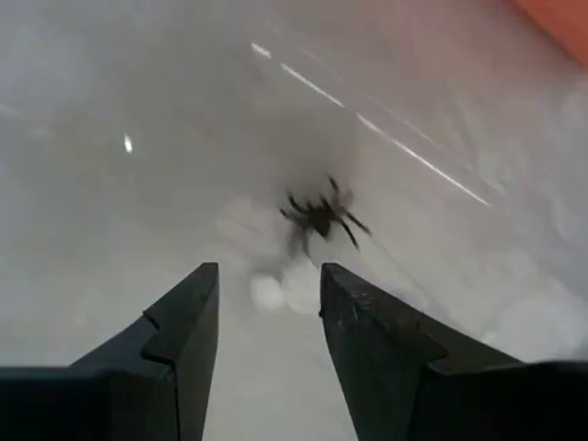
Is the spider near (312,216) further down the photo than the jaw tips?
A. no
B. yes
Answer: A
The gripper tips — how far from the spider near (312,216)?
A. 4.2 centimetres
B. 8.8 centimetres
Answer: A
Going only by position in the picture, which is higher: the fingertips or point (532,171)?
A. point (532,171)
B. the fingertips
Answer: A
